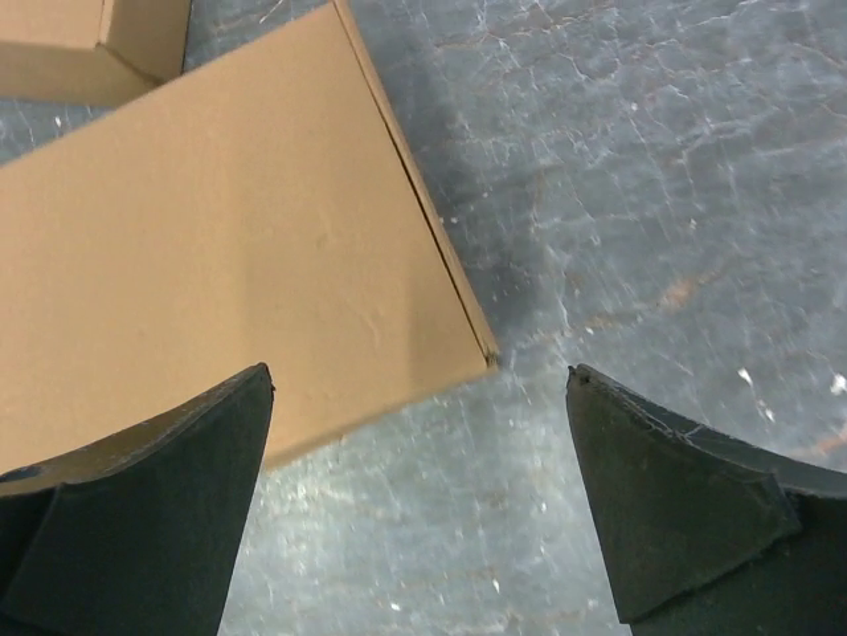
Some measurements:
**Question:** Which half of the picture would contain the part of the box @ 84,52, left or right, after a flip that keeps the left and right edges where they are?
**Answer:** left

**Question:** Which vertical edge of the frame is the closest one to the box @ 84,52, left or right?
**Answer:** left

**Question:** To slide the cardboard @ 242,219 toward the centre of the photo, which side of it should I push, right or left?
**Answer:** left

